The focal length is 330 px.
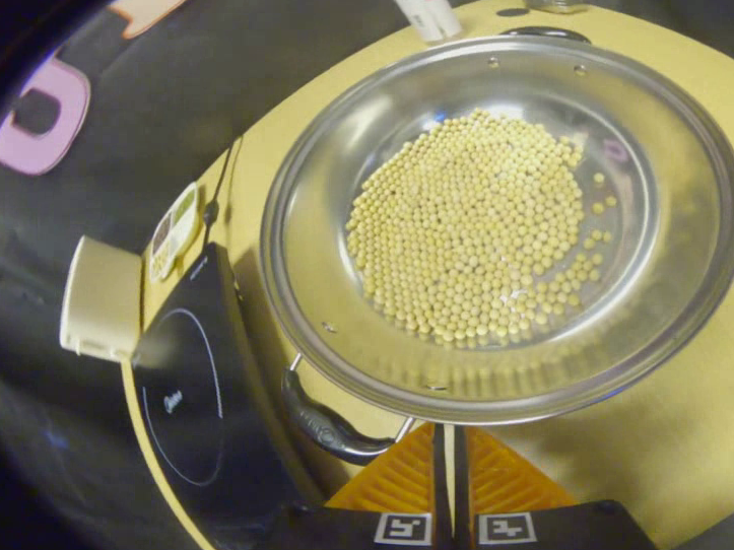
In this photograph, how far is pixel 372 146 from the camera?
23.8 cm

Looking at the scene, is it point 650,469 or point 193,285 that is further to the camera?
point 193,285

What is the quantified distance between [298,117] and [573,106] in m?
0.40

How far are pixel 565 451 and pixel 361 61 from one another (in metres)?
0.61

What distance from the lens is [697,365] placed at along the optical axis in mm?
103

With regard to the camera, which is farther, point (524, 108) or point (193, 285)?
point (193, 285)

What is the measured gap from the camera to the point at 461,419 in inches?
4.34

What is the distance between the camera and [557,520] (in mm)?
48

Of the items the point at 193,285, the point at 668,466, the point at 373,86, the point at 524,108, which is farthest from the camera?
the point at 193,285

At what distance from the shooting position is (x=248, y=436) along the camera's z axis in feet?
0.62

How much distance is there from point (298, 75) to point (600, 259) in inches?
22.43

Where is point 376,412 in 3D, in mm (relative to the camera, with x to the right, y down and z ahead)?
(2, 109, 211)

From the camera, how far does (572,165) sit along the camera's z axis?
167 mm

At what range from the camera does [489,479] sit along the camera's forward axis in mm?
83

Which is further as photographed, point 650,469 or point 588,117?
point 588,117

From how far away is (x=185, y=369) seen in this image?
0.26 meters

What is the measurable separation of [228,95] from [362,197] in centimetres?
43.1

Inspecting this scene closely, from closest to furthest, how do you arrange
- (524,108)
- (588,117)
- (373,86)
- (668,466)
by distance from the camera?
(668,466) < (588,117) < (524,108) < (373,86)

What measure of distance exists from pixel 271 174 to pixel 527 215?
13.51 inches

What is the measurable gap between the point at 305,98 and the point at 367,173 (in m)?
0.34

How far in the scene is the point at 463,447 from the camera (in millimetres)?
106

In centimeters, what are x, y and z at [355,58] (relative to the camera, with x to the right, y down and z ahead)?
(-4.9, -42.5, 45.0)

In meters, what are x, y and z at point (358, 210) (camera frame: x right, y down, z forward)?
(-0.007, -0.054, 0.238)
